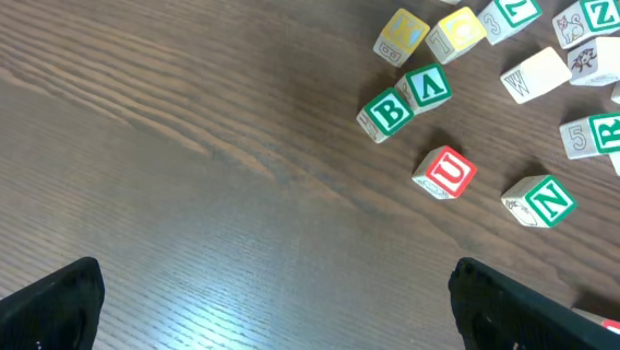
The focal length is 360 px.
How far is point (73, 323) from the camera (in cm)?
8.5
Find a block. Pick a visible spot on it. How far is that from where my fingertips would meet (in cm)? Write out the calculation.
Where the fingertips would meet: pixel (269, 279), depth ≈ 9.5 cm
Block: pixel (538, 201), depth ≈ 26.3 cm
Forward = object depth − fingertip depth = 26.3 − 9.5 = 16.8 cm
Right of the fingertips ≈ 20.0 cm
Down from the fingertips ≈ 0.2 cm
Total distance = √(forward² + right² + down²) = √(16.8² + 20.0² + 0.2²) = 26.1 cm
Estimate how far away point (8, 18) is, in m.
0.337
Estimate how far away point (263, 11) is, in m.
0.328
